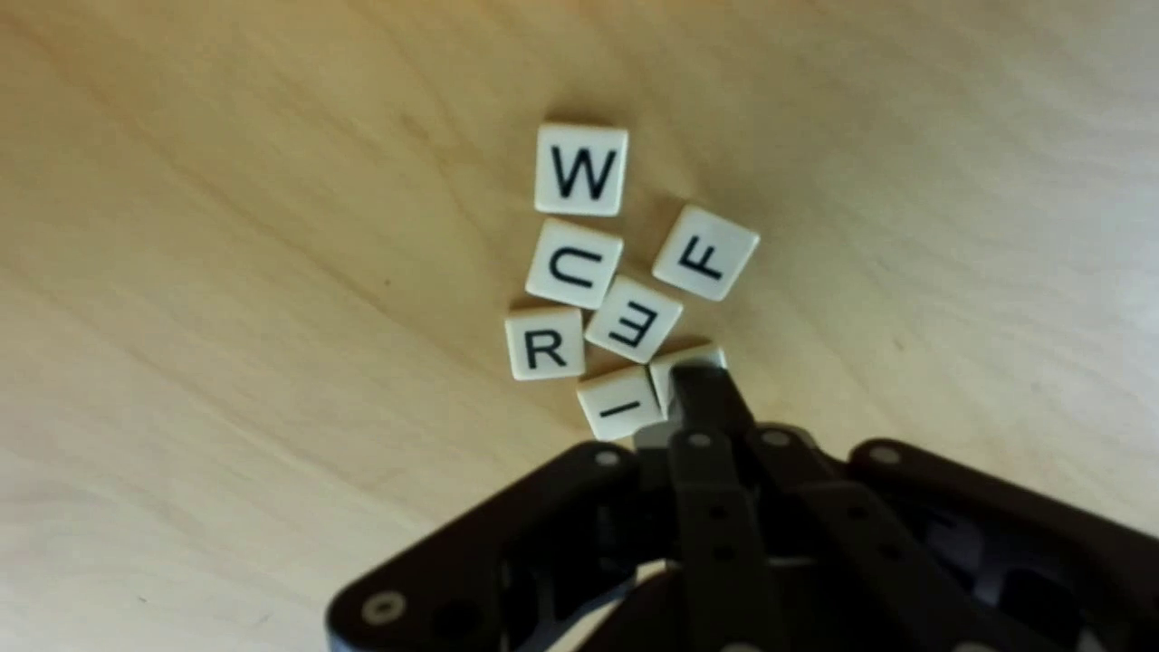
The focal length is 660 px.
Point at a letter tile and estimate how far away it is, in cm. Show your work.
Position in the image: (573, 262)
Opposite edges: (535, 254), (612, 276)
Span in pixels = √((612 − 535)² + (276 − 254)²) = 80 px
True span ≈ 1.9 cm
Depth = focal length × true span ÷ span in pixels = 660 × 1.9 ÷ 80 = 15.7 cm
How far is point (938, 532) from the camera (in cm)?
11.3
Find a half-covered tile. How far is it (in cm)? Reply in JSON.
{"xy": [675, 361], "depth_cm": 16.9}
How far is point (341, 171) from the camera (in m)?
0.144
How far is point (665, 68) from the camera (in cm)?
13.6
